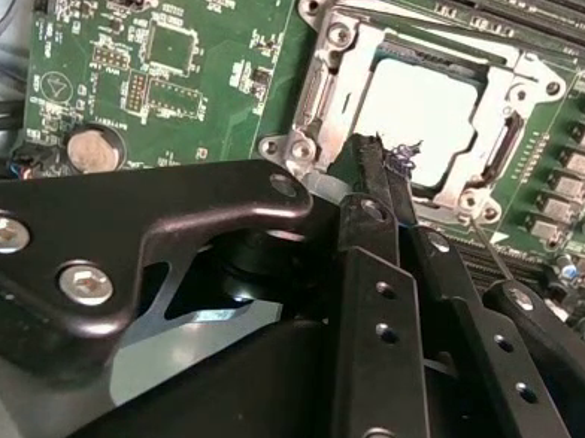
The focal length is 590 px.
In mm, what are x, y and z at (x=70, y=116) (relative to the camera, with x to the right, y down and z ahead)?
(-87, -40, 236)

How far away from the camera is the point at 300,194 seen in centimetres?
11.7

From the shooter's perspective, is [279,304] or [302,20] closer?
[279,304]

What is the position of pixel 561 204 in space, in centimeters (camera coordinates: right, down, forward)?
(10.8, -0.6, 23.0)

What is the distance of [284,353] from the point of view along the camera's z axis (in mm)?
83

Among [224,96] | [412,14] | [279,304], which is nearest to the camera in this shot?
[279,304]

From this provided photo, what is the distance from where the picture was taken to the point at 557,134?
8.75 inches

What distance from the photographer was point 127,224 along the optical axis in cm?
8.6

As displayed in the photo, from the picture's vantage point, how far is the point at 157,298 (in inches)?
3.73

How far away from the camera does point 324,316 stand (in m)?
0.093

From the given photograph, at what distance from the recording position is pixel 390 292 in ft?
0.310

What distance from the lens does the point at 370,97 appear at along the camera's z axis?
213 millimetres

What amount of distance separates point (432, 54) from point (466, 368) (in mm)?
147

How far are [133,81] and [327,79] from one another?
7.4cm

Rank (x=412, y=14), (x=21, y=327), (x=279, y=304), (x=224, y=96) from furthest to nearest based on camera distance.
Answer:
(x=224, y=96), (x=412, y=14), (x=279, y=304), (x=21, y=327)

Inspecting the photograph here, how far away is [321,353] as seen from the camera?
85mm

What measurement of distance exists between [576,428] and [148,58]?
188 mm

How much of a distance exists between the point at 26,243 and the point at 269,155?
16.5cm

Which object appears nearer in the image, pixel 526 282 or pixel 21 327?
pixel 21 327

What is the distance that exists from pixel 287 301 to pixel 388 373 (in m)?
0.040

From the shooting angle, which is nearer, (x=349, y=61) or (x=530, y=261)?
(x=349, y=61)

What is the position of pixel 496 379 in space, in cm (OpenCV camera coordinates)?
(2.9, 2.3, 8.2)

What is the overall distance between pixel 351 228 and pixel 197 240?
0.032 meters
